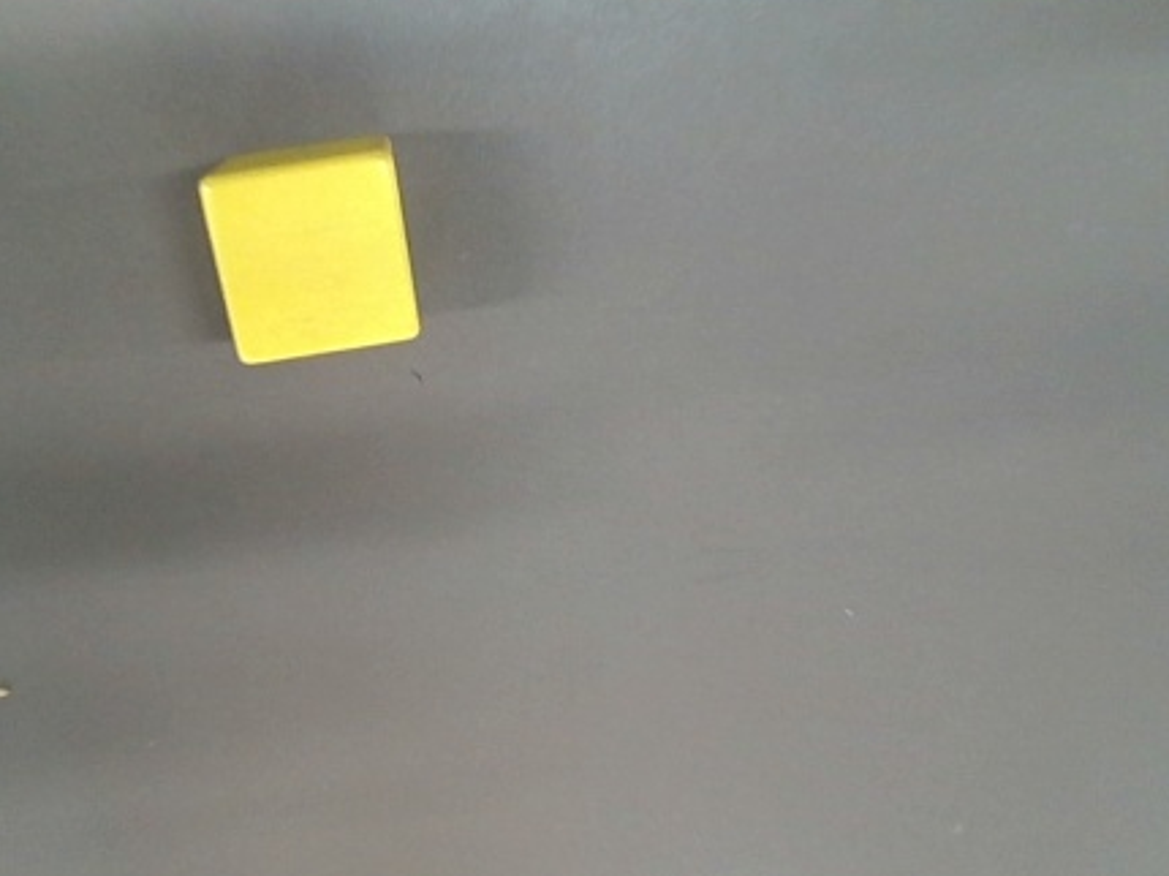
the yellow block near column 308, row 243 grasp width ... 4.9 cm
